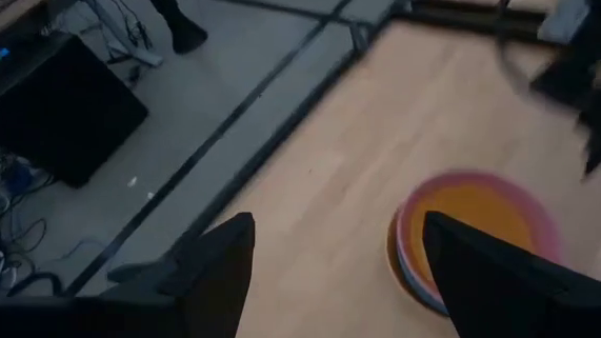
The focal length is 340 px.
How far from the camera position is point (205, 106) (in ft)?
6.664

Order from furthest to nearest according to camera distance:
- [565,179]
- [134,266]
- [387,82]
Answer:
1. [387,82]
2. [134,266]
3. [565,179]

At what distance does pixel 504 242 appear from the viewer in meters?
0.081

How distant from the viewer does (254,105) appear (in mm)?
1886

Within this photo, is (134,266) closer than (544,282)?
No

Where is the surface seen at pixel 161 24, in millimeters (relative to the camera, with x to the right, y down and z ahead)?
(-1129, -1174, 2797)

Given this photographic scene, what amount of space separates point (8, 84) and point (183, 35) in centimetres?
107.9

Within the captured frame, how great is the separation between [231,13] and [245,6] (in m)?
0.121

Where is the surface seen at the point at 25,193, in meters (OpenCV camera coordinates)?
(-1.683, 0.149, 2.125)

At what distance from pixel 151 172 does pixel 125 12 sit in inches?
59.58

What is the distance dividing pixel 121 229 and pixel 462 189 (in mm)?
1730

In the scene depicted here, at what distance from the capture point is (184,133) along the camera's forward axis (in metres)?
1.955

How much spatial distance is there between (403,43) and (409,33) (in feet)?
0.112

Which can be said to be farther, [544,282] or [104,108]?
[104,108]

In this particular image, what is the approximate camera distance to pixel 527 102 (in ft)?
1.706

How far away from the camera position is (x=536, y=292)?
0.059 meters

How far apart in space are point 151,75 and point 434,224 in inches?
104.81

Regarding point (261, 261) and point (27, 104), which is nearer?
point (261, 261)

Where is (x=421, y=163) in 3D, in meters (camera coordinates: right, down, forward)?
(0.187, -0.008, 0.518)

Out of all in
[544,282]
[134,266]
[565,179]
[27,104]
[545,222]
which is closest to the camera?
[544,282]

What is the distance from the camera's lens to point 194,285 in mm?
64

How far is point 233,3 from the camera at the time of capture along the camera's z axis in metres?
2.631

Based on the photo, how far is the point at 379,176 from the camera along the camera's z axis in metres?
0.530
